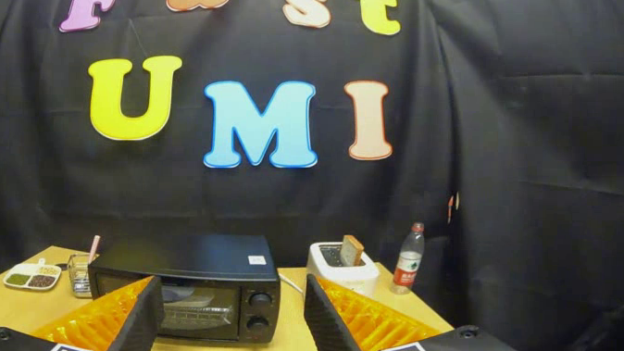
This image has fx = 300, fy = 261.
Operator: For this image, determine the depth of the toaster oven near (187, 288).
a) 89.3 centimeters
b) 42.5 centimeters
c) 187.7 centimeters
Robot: b
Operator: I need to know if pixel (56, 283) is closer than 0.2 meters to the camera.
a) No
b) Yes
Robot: a
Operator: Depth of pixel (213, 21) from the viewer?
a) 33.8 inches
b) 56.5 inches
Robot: a
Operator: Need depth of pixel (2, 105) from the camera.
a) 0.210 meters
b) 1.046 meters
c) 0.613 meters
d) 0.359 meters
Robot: c
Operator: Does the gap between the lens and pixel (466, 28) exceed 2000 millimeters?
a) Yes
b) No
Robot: b
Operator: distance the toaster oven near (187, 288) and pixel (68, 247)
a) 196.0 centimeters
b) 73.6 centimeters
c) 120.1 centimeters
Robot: b
